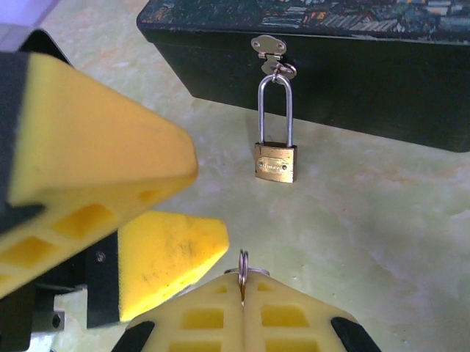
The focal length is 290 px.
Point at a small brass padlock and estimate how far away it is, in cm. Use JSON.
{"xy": [275, 157], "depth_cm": 19.7}
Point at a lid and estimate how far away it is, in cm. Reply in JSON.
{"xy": [433, 21], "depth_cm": 12.3}
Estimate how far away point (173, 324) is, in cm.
6.3
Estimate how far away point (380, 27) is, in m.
0.132
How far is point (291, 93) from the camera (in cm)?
18.1
